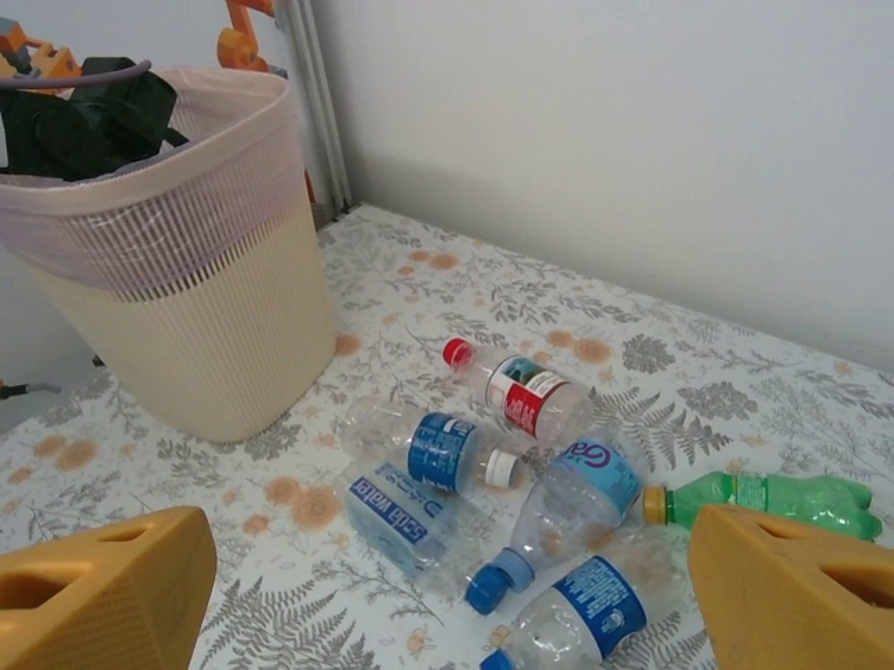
Input: How far are the tips of the gripper jaws from the green bottle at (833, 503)?
A. 33 in B. 17 in C. 9 in
Output: B
